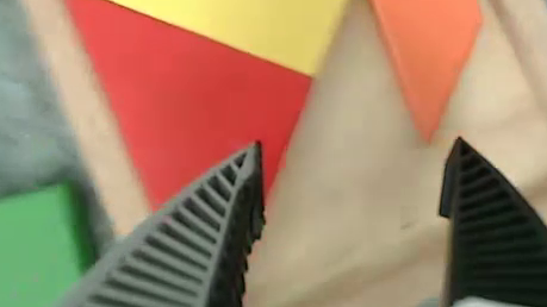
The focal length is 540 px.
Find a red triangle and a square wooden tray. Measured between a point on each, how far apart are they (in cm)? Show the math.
Red triangle: pixel (190, 98), depth ≈ 13.8 cm
Square wooden tray: pixel (349, 255), depth ≈ 14.0 cm
Offset in the image plane ≈ 5.8 cm
Depth offset = 14.0 − 13.8 = 0.2 cm
Distance = √(offset in the image plane² + depth offset²) = √(5.8² + 0.2²) = 5.8 cm
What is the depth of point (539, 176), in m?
0.143
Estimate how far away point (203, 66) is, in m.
0.138
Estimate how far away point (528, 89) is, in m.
0.144
